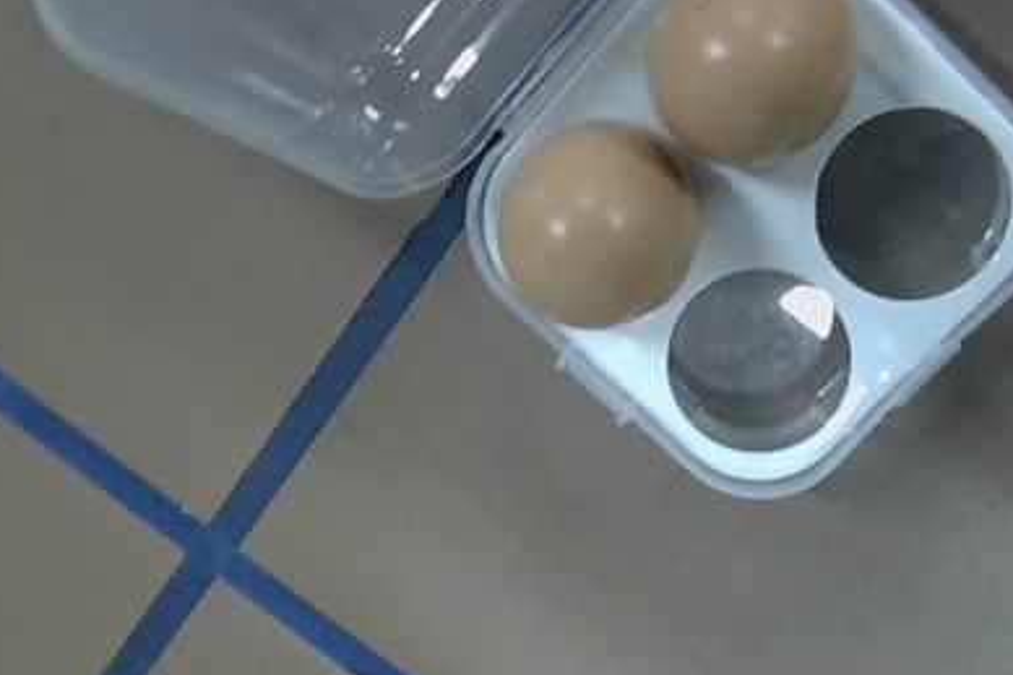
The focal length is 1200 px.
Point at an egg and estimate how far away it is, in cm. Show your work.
Pixel: (597, 220)
Endpoints: (505, 270), (687, 179)
Span in pixels = sqrt((687 - 505)^2 + (270 - 179)^2) = 203 px
Real span: about 4.1 cm
Distance = focal length * real span / span in pixels = 1200 * 4.1 / 203 = 24.2 cm
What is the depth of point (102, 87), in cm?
29.9
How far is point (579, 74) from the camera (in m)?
0.26
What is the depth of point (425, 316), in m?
0.30
